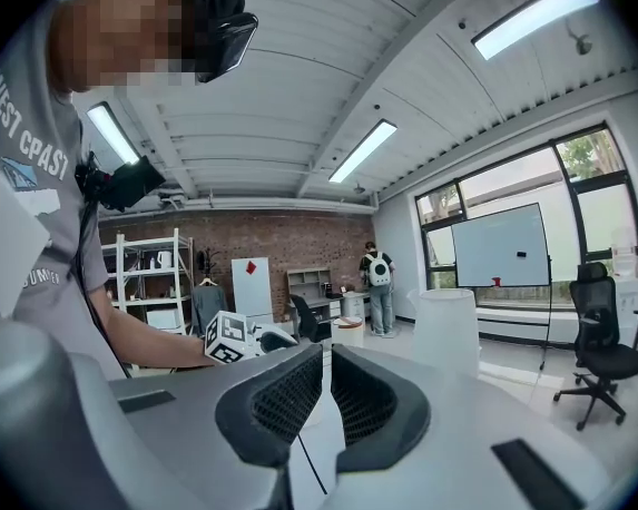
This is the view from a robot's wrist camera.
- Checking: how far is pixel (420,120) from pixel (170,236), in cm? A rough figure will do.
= 398
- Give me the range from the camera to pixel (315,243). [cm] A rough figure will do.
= 328
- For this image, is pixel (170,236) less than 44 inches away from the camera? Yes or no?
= No.
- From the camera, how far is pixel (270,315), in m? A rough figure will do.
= 2.36
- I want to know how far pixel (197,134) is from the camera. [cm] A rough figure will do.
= 142
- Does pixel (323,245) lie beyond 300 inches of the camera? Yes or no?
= No.
